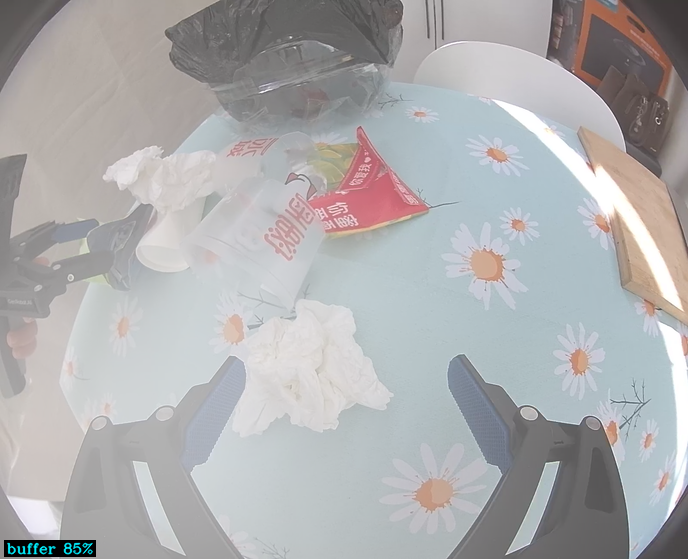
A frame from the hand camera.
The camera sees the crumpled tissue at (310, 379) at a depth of 12.0 cm.
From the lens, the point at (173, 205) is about 16.8 cm away.
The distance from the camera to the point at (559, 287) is 14.8 cm.
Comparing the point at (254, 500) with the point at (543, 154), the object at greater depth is the point at (543, 154).
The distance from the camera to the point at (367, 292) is 17.3 cm.
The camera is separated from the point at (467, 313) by 15.6 cm.
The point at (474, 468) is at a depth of 11.5 cm.
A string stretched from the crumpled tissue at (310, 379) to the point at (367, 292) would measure 7.4 cm.
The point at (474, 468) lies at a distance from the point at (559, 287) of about 14.0 cm.
